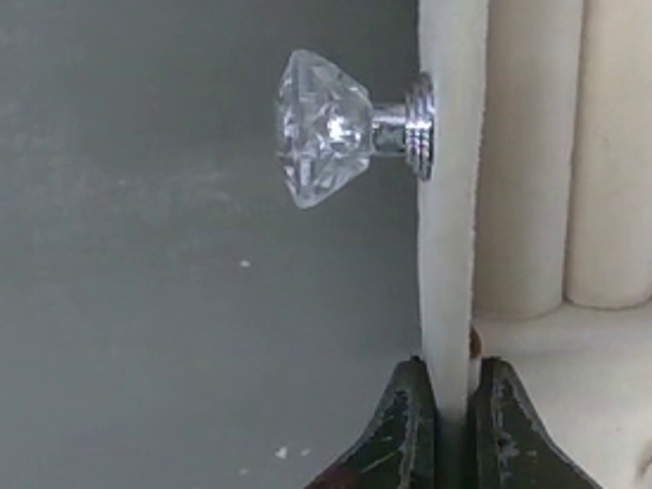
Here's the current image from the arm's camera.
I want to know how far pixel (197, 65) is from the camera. ~19.6 cm
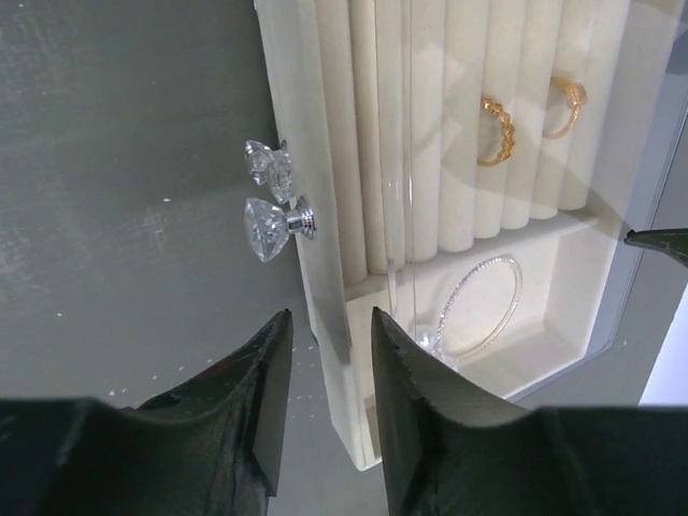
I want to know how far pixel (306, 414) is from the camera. ~29.6 cm
